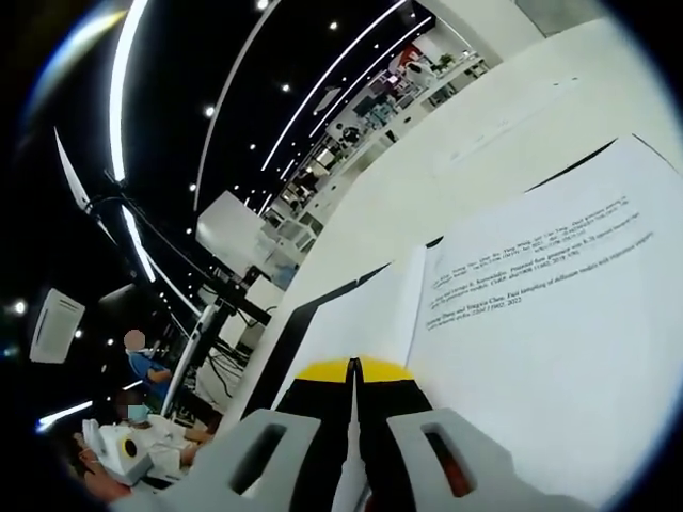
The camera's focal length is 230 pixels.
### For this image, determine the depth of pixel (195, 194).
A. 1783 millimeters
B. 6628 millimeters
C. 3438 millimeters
C. 3438 millimeters

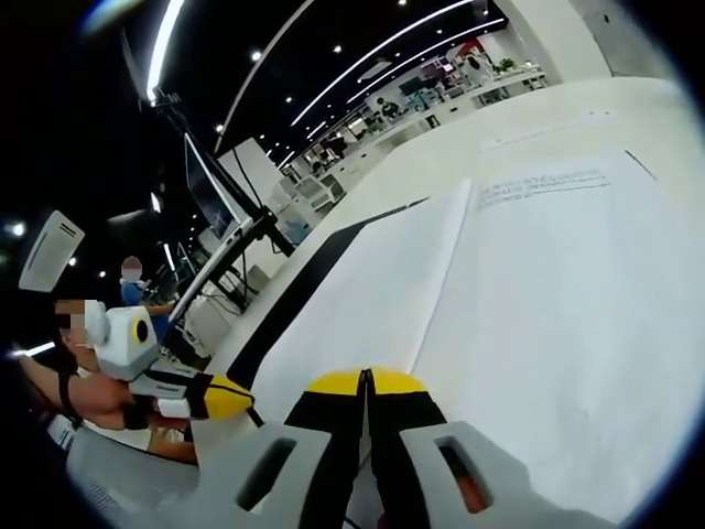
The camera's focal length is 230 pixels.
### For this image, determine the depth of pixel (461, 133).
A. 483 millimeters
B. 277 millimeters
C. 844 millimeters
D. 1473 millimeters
A. 483 millimeters

